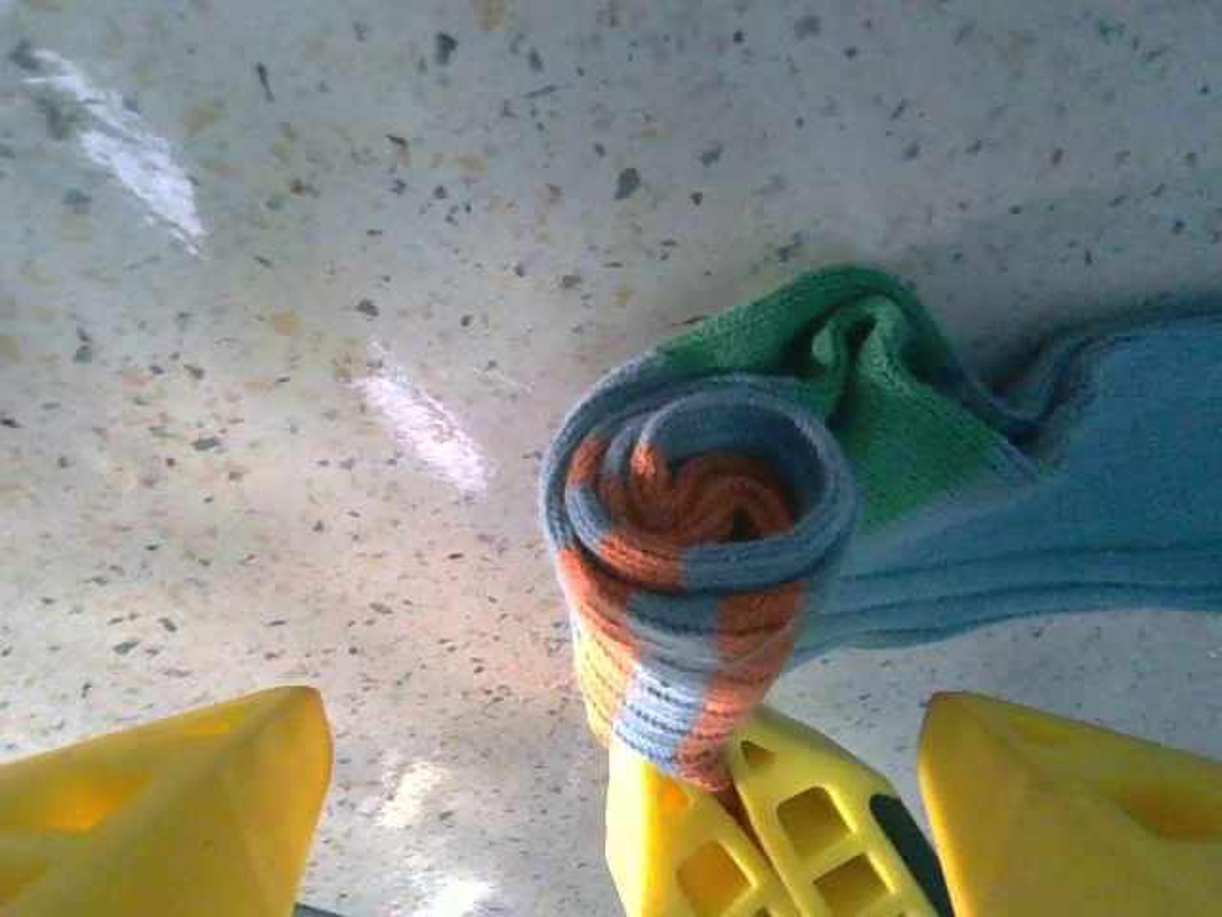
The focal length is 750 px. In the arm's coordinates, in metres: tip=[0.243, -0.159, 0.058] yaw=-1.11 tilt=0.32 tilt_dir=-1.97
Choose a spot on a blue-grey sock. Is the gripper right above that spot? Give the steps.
Blue-grey sock: at (697, 516)
Going straight down, the gripper lands at: (604, 655)
Offset right in the picture ≈ 0.014 m
Offset up in the picture ≈ 0.017 m
Picture right, in the arm's axes = (cos(yaw), sin(yaw)) = (cos(-1.11), sin(-1.11)) = (0.445, -0.896)
Picture up, in the arm's axes = (-sin(yaw), cos(yaw)) = (0.896, 0.445)
Move = offset right × picture right + offset up × picture up = 0.014 × (0.445, -0.896) + 0.017 × (0.896, 0.445) = (0.021, -0.005) m
Target = tip + move = (0.243, -0.159) + (0.021, -0.005) = (0.264, -0.164) m
Length of the move = √(0.021² + (-0.005)²) = 0.022 m
Lined up (within 0.02 m)? 0.022 ≥ 0.02, so no
